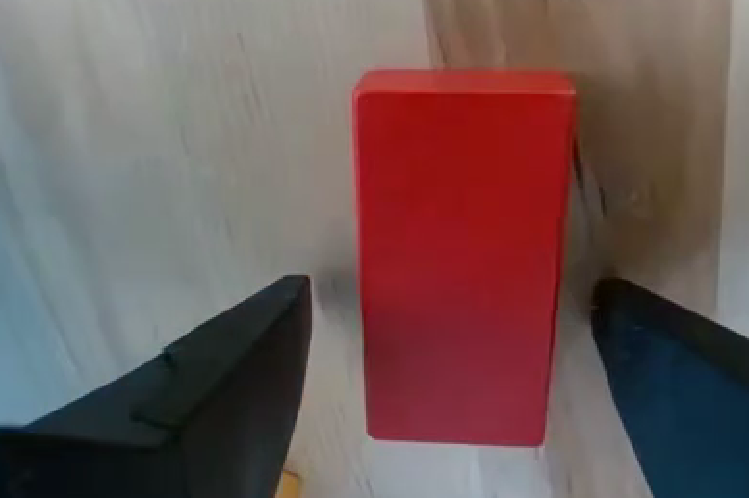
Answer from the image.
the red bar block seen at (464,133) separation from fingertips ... 1.6 inches.
